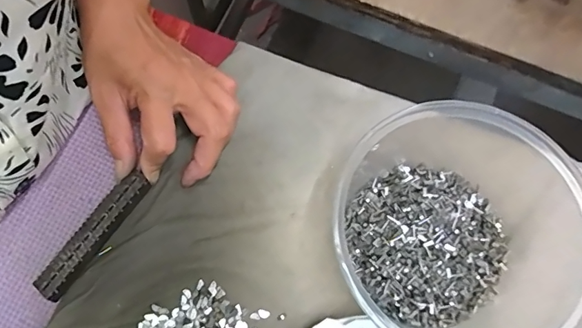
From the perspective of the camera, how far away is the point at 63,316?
0.25 m

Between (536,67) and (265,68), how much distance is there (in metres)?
0.19

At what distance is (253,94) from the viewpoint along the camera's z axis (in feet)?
1.07

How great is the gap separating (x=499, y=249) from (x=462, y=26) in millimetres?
157

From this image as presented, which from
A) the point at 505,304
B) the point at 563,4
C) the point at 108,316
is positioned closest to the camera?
the point at 108,316

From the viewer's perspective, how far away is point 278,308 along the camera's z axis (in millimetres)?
277

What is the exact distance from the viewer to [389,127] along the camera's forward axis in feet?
0.80

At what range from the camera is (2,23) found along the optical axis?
18.1 centimetres

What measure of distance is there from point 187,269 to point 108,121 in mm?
111

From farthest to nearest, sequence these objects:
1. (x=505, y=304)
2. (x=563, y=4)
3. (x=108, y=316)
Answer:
(x=563, y=4) → (x=505, y=304) → (x=108, y=316)

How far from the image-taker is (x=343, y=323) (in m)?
0.26

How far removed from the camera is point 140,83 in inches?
9.82

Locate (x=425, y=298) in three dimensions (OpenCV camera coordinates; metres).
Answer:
(0.082, 0.084, 0.275)

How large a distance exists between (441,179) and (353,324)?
0.12 metres

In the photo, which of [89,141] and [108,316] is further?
[89,141]

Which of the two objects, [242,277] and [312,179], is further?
[312,179]

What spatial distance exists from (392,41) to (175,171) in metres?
0.22

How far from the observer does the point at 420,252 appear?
280 mm

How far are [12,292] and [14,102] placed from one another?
0.438ft

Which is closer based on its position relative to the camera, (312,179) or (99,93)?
(99,93)

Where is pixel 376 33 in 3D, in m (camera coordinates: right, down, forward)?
(0.069, -0.108, 0.378)

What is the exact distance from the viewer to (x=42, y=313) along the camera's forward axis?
0.26 meters

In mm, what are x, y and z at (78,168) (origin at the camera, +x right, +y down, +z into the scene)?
(-152, 3, 291)
